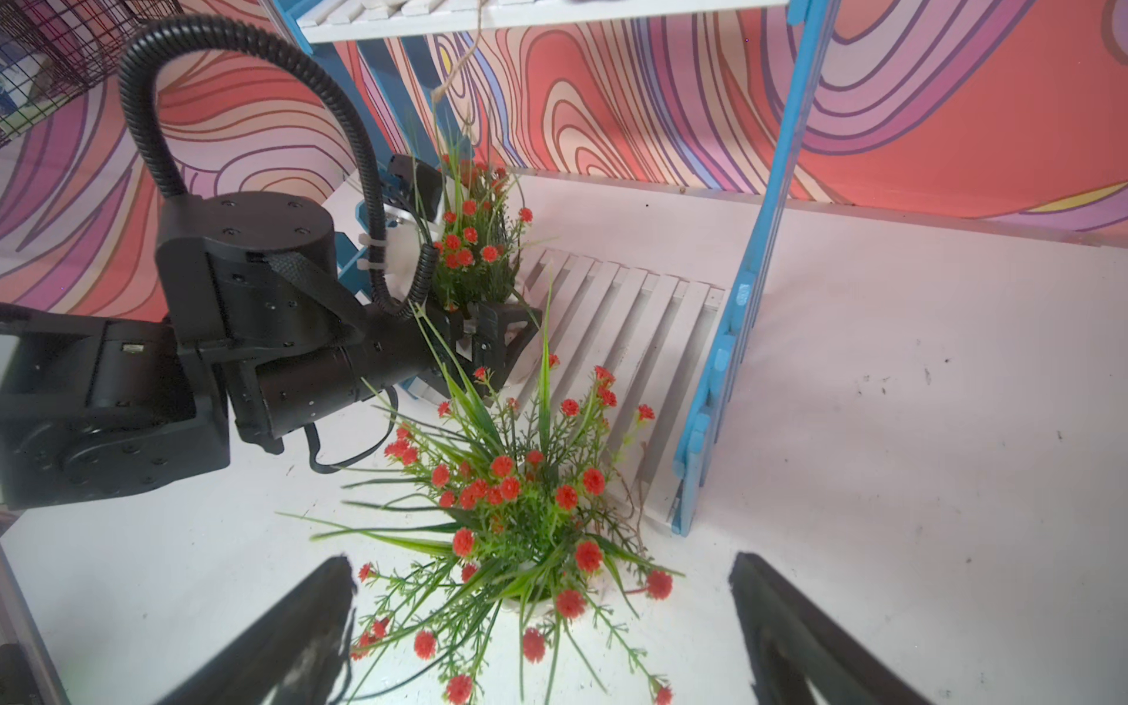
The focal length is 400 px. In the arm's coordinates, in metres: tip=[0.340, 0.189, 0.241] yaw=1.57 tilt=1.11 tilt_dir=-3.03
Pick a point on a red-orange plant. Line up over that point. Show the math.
Red-orange plant: pixel (473, 244)
Spot straight below the gripper: (584, 605)
Error right in the picture ≈ -0.074 m
Error up in the picture ≈ 0.214 m
Picture right, in the arm's axes = (cos(yaw), sin(yaw)) = (cos(1.57), sin(1.57)) = (0.001, 1.000)
Picture up, in the arm's axes = (-sin(yaw), cos(yaw)) = (-1.000, 0.001)
Move = error right × picture right + error up × picture up = -0.074 × (0.001, 1.000) + 0.214 × (-1.000, 0.001) = (-0.214, -0.074) m
Target = tip + move = (0.340, 0.189) + (-0.214, -0.074) = (0.126, 0.115) m
Distance to move = √((-0.214)² + (-0.074)²) = 0.226 m
Already lined up (within 0.02 m)? 0.226 ≥ 0.02, so no
